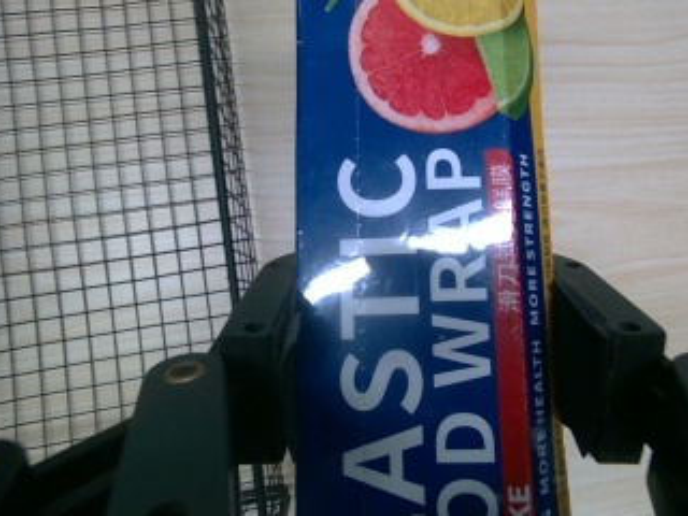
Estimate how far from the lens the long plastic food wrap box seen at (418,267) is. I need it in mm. Depth: 72 millimetres.
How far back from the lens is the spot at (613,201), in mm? It's about 270 millimetres away.
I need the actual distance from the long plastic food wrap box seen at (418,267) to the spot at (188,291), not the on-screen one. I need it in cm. Somewhere around 21.1 centimetres.
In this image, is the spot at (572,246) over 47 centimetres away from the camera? No.
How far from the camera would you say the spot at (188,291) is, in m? It's 0.259 metres away.
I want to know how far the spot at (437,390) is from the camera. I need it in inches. About 2.7 inches.
